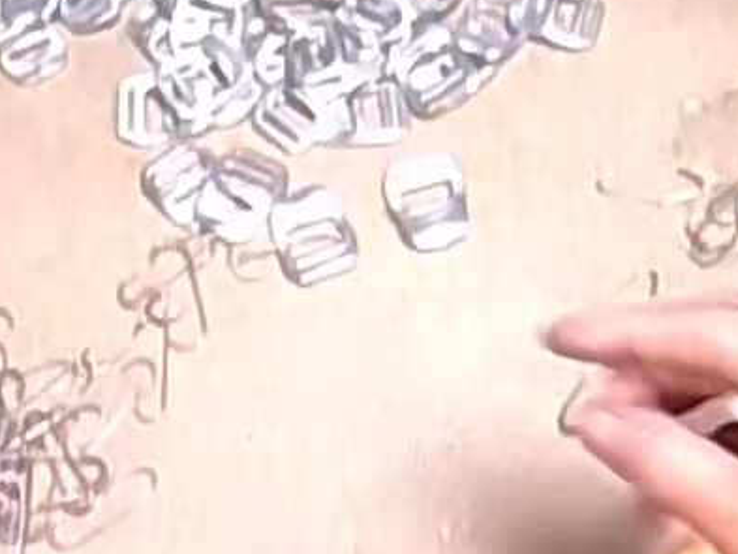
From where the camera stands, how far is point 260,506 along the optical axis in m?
0.479

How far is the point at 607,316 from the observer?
1.063ft

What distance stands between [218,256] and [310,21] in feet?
0.365

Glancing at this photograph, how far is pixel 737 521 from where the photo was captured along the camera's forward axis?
29.4 centimetres

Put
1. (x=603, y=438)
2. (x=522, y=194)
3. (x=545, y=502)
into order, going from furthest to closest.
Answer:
1. (x=522, y=194)
2. (x=545, y=502)
3. (x=603, y=438)

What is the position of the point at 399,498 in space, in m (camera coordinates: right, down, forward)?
(0.011, 0.076, 0.473)

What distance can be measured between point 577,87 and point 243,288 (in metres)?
0.157

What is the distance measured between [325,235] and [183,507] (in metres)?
0.116

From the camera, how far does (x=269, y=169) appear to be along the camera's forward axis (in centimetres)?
54.3

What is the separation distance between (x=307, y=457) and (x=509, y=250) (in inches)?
4.30

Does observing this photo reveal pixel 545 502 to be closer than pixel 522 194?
Yes

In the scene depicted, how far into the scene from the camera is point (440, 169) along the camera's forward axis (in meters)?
0.533

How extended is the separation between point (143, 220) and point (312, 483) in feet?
0.426

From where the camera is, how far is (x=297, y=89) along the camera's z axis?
0.554 m

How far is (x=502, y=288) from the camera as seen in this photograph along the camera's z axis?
51.0 centimetres

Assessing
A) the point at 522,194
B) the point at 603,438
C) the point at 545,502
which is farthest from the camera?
the point at 522,194

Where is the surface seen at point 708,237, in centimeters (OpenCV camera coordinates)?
(12.8, -1.5, 51.0)

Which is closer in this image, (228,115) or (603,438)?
(603,438)

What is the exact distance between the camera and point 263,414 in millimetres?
495

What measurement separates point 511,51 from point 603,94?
0.043 meters

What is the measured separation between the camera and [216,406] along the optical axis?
49.9 cm

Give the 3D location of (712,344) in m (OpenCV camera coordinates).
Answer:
(0.079, 0.015, 0.311)
